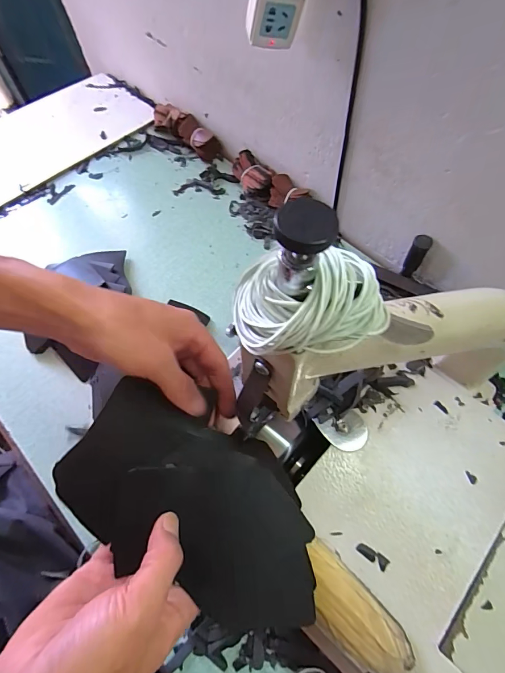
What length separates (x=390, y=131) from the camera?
0.46 m

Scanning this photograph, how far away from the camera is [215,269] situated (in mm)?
596

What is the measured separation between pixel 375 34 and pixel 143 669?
0.58 m

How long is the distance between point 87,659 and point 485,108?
534 millimetres

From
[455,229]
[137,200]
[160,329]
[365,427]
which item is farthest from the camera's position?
[137,200]

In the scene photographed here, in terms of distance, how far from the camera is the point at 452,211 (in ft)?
1.49

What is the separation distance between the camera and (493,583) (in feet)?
0.87

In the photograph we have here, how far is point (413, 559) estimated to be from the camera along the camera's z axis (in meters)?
0.27

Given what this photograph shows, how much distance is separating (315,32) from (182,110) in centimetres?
36.4

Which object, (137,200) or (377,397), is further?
(137,200)

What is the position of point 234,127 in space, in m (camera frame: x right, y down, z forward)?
(-0.033, -0.372, 0.666)

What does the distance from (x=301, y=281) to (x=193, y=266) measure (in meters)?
0.46

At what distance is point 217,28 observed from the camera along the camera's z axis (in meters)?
0.58

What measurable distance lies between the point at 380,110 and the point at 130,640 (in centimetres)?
55.0

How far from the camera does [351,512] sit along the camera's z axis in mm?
288

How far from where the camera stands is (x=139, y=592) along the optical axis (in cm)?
21.0

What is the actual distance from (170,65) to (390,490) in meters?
0.77

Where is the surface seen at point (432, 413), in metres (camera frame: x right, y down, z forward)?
(0.157, 0.067, 0.326)

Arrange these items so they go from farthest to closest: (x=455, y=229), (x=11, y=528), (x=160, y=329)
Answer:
(x=455, y=229) → (x=11, y=528) → (x=160, y=329)

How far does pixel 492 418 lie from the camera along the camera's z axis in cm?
32.7

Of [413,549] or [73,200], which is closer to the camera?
[413,549]

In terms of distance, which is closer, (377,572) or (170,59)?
(377,572)

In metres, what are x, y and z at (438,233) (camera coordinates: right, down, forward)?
(0.245, -0.136, 0.492)
